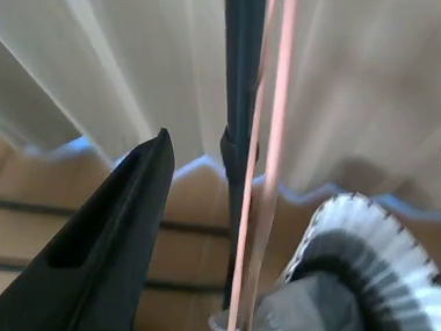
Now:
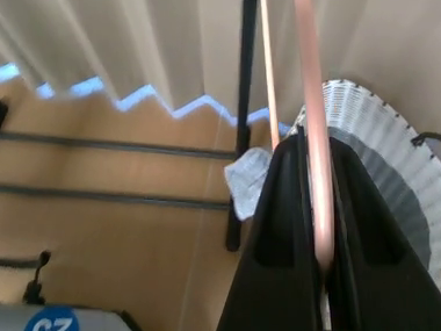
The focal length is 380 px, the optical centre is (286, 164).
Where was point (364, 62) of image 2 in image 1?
[382, 139]
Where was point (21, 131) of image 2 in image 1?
[6, 198]
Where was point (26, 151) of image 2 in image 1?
[9, 219]
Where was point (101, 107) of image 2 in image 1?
[92, 167]
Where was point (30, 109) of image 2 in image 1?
[16, 167]
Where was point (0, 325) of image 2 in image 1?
out of view
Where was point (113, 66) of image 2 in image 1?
[102, 136]
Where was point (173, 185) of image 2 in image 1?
[168, 259]
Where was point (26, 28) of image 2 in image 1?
[3, 105]
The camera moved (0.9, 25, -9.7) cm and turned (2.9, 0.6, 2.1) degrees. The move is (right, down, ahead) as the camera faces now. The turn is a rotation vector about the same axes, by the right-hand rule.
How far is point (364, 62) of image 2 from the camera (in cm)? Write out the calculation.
In image 1: (382, 139)
Lens distortion: small
With the camera's turn undone = (382, 139) rotated by (-2.9, -0.6, -2.1) degrees = (377, 155)
Parallax in y = 155 - 62 = 93 px
Pixels from centre = 155 - 164 = -9 px
Depth = (focal length × move down - pixels from centre × move ahead) / parallax = (380 × 25 - (-9) × (-9.7)) / 93 = (9500 - 87.3) / 93 = 9412.7 / 93 = 101.2 cm
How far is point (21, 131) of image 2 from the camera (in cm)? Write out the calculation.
In image 1: (6, 198)
Lens distortion: too large to triangulate
Depth by eye ≈ 105.5 cm
